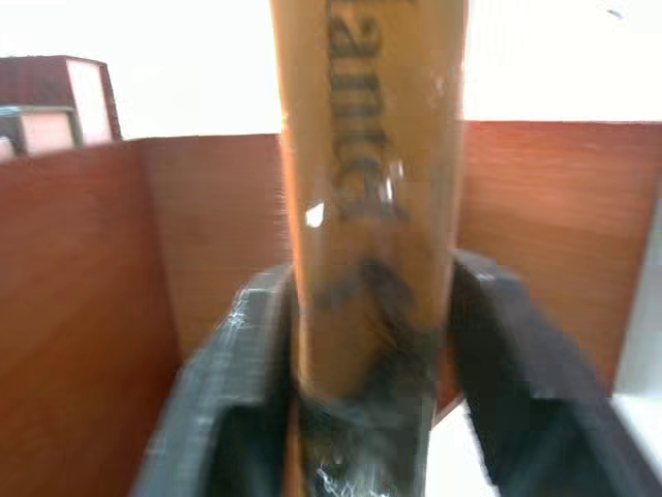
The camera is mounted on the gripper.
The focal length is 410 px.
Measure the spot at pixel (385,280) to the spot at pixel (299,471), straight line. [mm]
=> 41
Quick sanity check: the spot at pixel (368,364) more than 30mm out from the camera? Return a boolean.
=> true
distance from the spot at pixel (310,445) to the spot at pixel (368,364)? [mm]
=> 21
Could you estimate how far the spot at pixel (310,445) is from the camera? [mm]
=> 73
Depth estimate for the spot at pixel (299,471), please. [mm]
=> 75
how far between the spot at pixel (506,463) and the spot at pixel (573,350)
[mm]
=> 21
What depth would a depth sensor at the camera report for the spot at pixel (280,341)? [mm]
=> 65
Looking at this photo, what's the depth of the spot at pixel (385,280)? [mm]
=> 61
